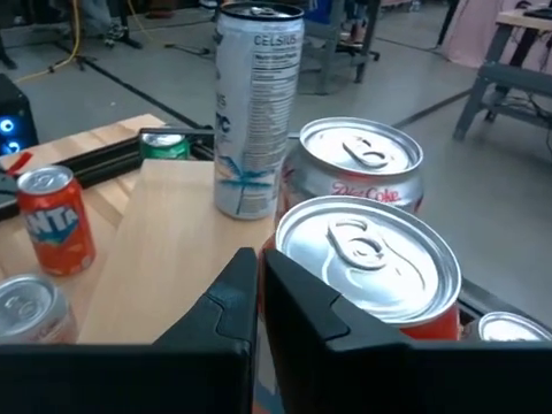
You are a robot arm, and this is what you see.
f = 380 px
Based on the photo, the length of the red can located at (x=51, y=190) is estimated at 12.6cm.
